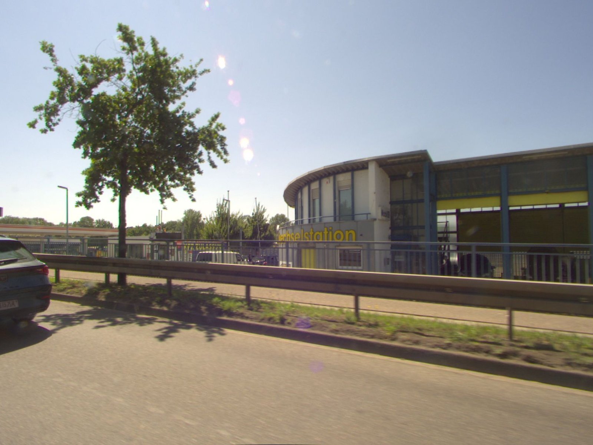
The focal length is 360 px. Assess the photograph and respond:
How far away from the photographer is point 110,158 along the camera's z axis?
26.4ft

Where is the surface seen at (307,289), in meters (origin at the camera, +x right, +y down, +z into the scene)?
(0.16, 0.98, 5.57)

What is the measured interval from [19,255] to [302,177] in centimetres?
1750

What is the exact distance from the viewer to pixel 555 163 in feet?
55.6

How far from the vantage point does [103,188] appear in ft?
33.4

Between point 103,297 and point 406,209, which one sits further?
point 406,209

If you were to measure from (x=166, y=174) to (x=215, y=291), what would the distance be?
3.19 metres

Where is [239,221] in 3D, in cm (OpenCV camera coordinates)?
(-535, -6, 3363)

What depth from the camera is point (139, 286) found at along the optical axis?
8626 mm

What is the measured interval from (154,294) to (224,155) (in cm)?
385

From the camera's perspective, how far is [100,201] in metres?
9.77

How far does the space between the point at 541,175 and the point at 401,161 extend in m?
5.99

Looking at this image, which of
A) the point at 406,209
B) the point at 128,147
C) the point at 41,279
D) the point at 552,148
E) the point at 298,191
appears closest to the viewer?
the point at 41,279

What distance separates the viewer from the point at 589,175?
1626 centimetres

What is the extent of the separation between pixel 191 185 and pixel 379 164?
11.4 metres

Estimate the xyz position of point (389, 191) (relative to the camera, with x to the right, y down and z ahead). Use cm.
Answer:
(507, -162, 2039)

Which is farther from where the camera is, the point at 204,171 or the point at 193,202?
the point at 193,202

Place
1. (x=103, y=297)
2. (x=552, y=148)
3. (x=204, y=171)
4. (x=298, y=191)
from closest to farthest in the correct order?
1. (x=103, y=297)
2. (x=204, y=171)
3. (x=552, y=148)
4. (x=298, y=191)

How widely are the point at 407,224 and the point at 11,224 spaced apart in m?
47.3

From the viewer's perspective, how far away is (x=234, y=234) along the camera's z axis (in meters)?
33.2

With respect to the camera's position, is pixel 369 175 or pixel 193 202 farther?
pixel 369 175

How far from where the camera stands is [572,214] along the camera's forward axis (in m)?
25.0

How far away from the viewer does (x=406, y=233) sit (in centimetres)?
1998
